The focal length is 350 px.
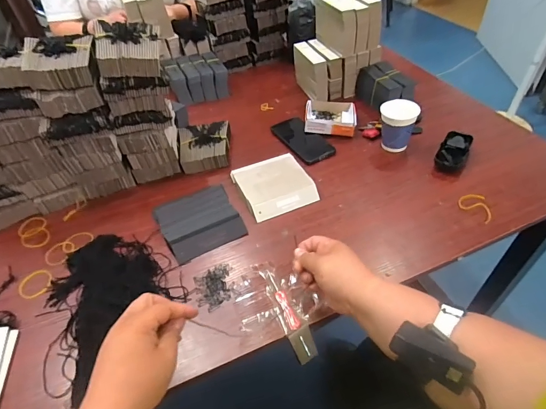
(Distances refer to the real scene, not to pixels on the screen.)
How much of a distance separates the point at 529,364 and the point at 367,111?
0.670 meters

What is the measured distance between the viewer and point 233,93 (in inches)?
38.47

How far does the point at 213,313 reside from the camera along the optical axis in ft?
1.715

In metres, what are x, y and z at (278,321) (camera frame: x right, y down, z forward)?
(0.009, 0.166, 0.497)

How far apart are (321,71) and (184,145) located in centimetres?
36.8

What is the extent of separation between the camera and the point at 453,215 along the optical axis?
0.627 metres

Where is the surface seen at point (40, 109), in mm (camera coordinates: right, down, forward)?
(-370, -150, 587)

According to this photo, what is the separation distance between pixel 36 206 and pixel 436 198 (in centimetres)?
75.8

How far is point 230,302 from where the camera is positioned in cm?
53.3

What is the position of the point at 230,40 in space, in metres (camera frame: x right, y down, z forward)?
(-0.115, -0.451, 0.996)

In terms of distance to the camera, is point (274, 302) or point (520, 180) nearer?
point (274, 302)

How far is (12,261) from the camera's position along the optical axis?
0.630 metres

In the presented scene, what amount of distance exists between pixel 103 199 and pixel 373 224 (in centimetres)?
53.1

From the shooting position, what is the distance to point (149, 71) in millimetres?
603

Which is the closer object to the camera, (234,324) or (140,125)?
(234,324)

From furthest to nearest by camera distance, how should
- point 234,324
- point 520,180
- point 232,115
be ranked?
point 232,115, point 520,180, point 234,324

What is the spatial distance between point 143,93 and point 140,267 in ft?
0.986

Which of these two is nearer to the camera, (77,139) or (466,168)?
(77,139)

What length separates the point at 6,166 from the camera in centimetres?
64.1

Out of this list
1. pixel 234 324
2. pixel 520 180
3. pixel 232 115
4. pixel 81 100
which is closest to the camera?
pixel 234 324

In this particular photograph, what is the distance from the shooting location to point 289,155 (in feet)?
2.369

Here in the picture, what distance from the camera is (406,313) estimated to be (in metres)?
0.370

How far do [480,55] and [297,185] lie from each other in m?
2.151
